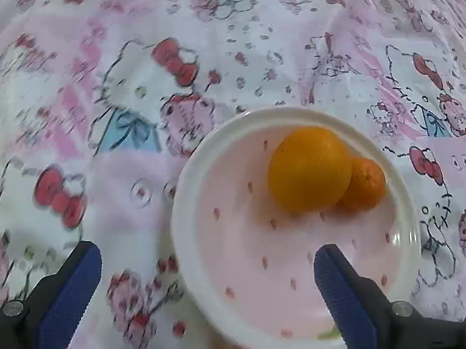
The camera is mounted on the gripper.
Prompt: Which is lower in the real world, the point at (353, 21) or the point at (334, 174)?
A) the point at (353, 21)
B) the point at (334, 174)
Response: A

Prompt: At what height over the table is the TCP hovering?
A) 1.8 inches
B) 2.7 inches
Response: B

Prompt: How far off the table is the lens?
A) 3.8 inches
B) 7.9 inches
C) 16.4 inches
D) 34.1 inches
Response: B

